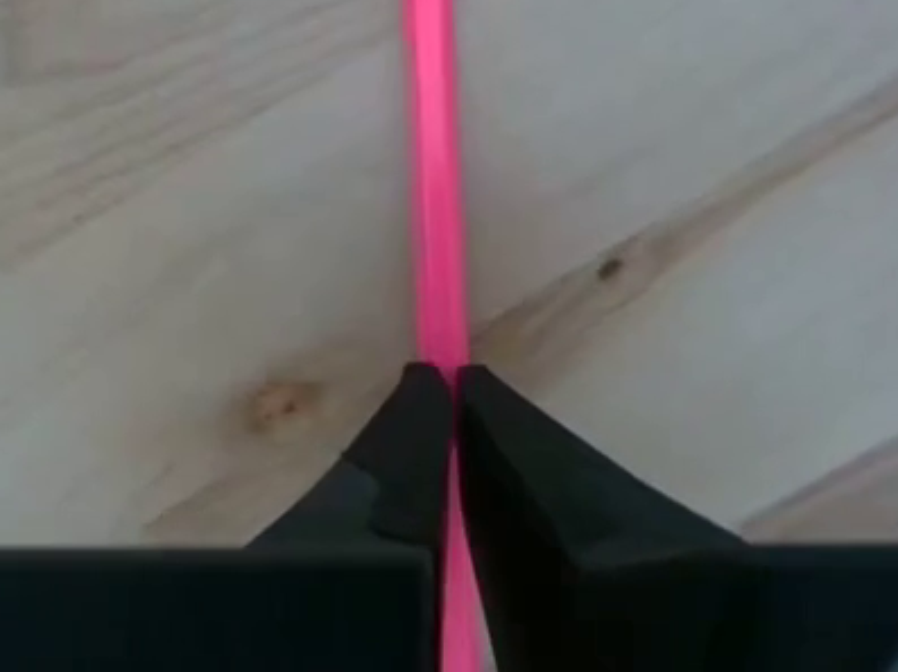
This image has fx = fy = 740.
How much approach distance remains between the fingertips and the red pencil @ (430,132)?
1.2cm
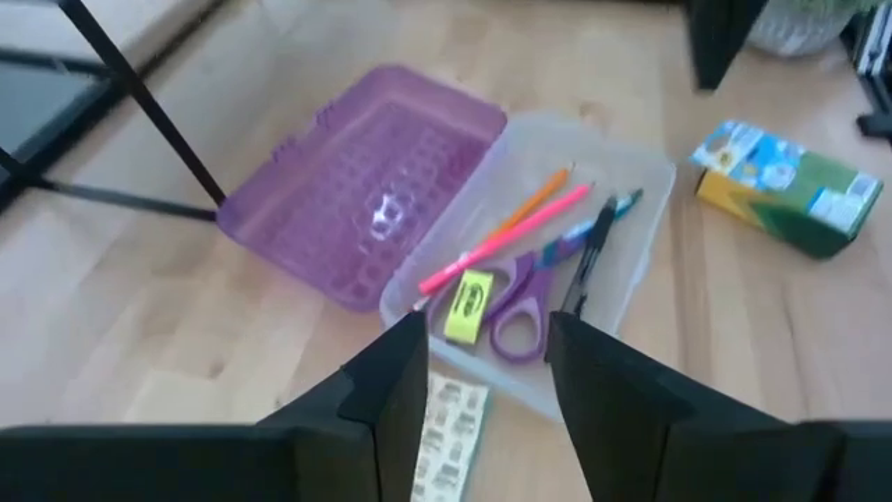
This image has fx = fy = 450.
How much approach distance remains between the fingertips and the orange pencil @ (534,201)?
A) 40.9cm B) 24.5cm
B
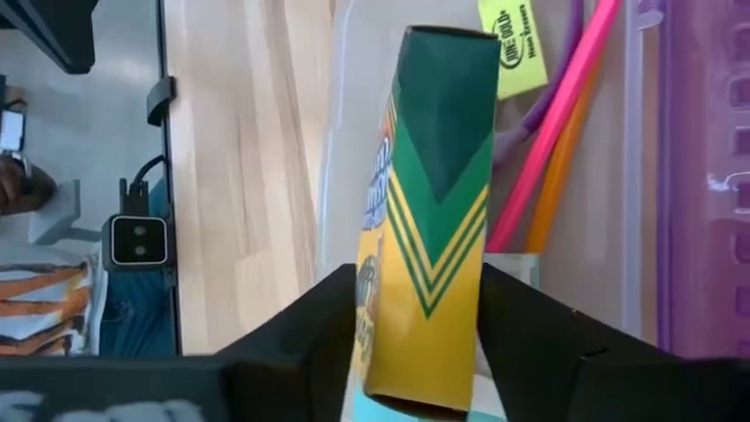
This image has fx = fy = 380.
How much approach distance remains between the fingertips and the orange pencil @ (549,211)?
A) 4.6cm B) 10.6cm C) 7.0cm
A
